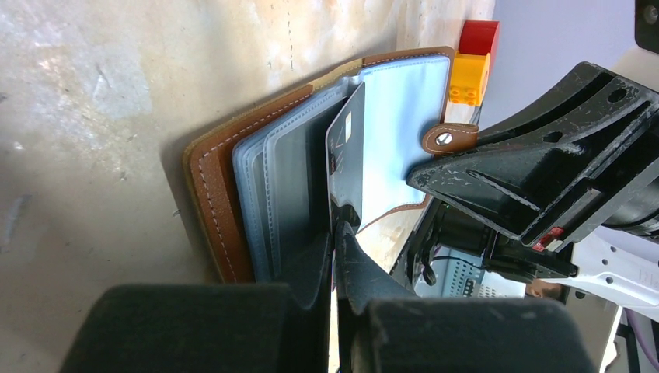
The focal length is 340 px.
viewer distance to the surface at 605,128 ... 174mm.
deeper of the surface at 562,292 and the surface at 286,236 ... The surface at 562,292.
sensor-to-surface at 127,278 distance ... 81mm.
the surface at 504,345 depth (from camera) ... 31mm.
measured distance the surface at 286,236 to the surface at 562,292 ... 1097mm.
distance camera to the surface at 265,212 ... 106mm.
